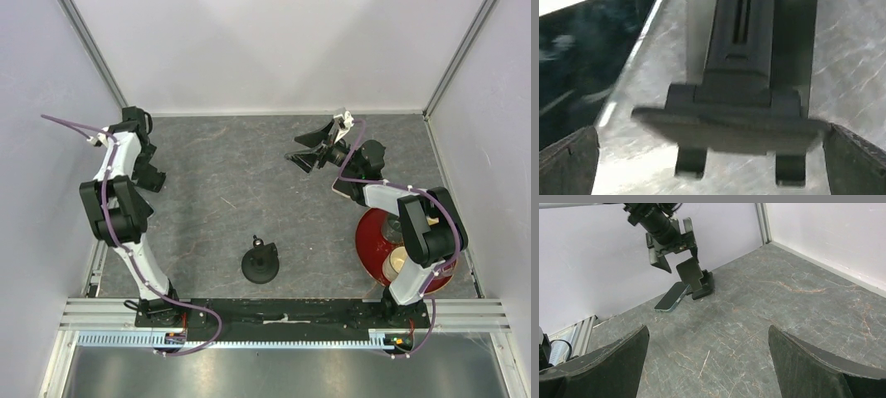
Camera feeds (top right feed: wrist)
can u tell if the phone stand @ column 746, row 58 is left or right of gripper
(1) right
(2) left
1
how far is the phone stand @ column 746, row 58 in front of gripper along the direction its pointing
24 millimeters.
